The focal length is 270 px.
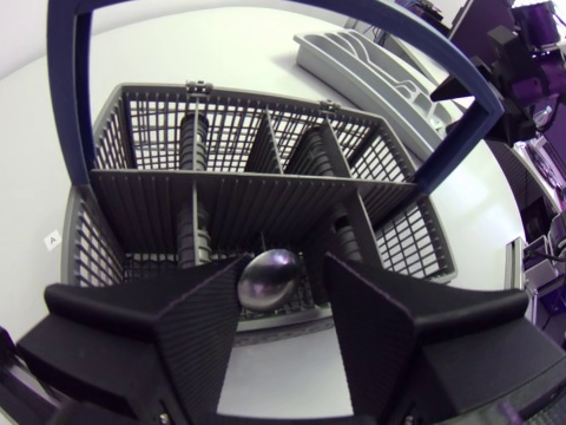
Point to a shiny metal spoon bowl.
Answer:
[269, 281]

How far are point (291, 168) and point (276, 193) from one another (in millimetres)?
85

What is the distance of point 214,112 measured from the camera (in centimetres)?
17.6

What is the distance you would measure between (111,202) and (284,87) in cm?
34.9

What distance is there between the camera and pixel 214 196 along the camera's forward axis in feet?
0.48

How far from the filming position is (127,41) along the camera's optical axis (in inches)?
13.65

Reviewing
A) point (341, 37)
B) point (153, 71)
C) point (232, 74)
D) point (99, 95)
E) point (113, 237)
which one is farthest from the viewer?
point (341, 37)

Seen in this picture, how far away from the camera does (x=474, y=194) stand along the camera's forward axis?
17.76 inches

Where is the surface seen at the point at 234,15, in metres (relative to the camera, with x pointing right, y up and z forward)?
(-0.123, 0.477, 0.518)

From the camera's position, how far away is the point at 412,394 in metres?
0.04

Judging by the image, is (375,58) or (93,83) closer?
(93,83)

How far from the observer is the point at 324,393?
0.636 ft

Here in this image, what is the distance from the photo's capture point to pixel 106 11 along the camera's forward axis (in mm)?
324

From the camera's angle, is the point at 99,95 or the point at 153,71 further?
the point at 153,71

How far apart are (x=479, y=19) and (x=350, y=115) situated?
120.8 centimetres

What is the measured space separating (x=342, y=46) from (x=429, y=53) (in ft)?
1.73

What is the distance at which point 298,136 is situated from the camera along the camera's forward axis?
0.712 ft

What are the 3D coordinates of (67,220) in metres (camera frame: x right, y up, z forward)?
(-0.101, -0.006, 0.096)
